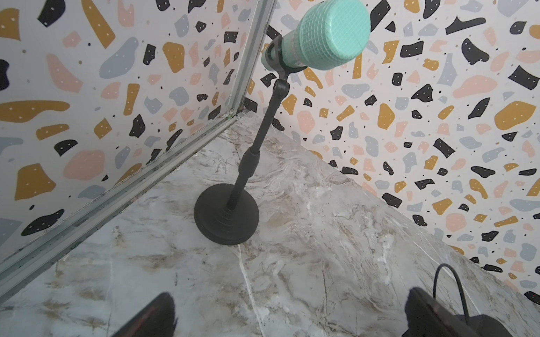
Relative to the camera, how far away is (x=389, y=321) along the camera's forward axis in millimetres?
410

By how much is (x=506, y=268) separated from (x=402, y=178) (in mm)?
397

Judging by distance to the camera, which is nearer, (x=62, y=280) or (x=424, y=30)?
(x=62, y=280)

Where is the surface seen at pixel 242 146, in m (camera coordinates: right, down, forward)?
(-0.064, -0.049, 0.575)

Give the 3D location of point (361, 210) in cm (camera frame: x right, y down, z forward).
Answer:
(24.0, 10.3, 58.8)

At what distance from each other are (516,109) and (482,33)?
17.0 centimetres

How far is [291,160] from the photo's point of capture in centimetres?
61.4

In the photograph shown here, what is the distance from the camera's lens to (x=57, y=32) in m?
0.25

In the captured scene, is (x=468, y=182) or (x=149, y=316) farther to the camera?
(x=468, y=182)

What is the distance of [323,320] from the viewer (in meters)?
0.37

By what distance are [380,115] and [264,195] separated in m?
0.35

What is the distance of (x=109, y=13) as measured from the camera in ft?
0.94

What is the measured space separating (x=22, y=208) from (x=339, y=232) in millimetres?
509

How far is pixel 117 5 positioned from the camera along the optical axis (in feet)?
0.94

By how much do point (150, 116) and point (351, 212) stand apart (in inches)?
18.68

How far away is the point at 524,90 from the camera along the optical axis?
0.43m

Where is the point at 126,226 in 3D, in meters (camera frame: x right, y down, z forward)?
(-0.209, 0.079, 0.361)

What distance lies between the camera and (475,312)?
50.1cm

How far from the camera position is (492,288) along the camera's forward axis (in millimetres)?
583

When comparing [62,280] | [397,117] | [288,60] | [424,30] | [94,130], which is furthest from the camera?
[397,117]

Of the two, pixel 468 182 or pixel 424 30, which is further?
pixel 468 182

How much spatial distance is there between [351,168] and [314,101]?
21.2 cm

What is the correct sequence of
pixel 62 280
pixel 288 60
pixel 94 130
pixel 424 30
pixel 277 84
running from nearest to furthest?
pixel 288 60
pixel 277 84
pixel 62 280
pixel 94 130
pixel 424 30
